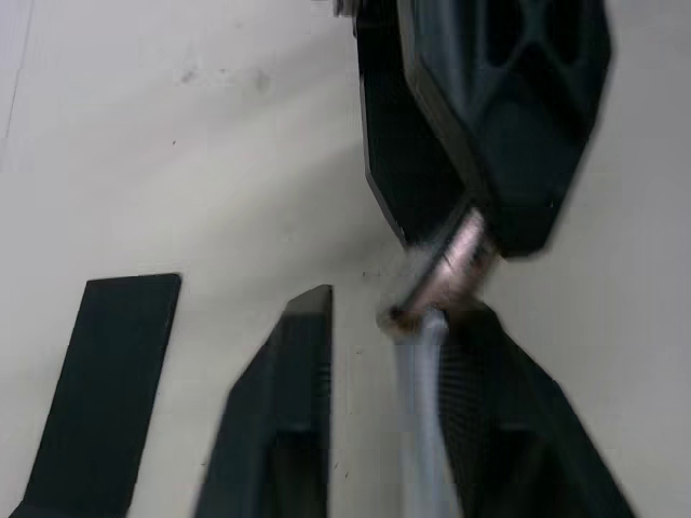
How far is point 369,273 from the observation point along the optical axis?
155 millimetres

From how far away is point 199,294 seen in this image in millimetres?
186

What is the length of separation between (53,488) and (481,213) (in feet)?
0.648

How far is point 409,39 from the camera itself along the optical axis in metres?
0.059

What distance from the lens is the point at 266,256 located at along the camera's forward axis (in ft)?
0.592

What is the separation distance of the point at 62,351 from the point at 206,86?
159mm

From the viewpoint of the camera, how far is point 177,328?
183mm

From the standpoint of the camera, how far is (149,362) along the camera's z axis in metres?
0.177

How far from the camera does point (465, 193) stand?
0.062 meters

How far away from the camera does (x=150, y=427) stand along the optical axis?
6.62 inches

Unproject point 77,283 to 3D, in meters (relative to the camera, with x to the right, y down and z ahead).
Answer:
(-0.137, 0.012, 0.217)

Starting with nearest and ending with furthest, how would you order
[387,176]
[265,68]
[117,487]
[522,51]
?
1. [522,51]
2. [387,176]
3. [117,487]
4. [265,68]

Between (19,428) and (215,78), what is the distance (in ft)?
0.664

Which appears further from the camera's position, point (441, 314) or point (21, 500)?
point (21, 500)

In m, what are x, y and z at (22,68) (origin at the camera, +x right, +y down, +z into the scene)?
(-0.263, -0.156, 0.343)

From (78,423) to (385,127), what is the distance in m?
0.174

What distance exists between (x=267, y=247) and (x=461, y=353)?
0.123m

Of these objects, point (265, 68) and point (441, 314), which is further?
point (265, 68)

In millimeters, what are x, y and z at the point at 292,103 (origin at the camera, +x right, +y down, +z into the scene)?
(-26, -78, 211)

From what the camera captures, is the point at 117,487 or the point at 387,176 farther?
the point at 117,487

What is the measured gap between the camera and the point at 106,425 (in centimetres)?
17.1

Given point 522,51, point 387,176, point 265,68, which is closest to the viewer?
point 522,51

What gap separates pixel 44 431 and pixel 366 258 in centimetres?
15.7
